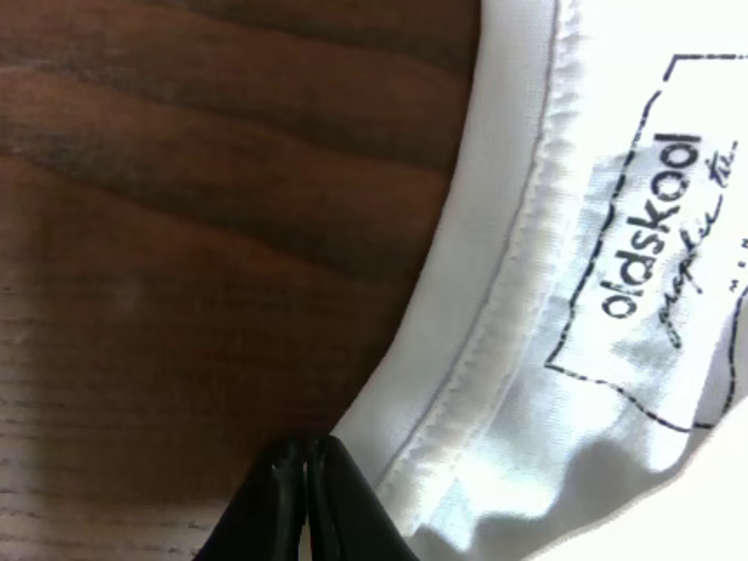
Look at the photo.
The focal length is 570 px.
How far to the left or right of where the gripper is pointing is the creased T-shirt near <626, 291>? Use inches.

Right 2.1in

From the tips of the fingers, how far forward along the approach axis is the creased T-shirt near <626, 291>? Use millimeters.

11mm

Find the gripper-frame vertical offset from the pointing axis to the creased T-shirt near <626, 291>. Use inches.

Up 1.1in

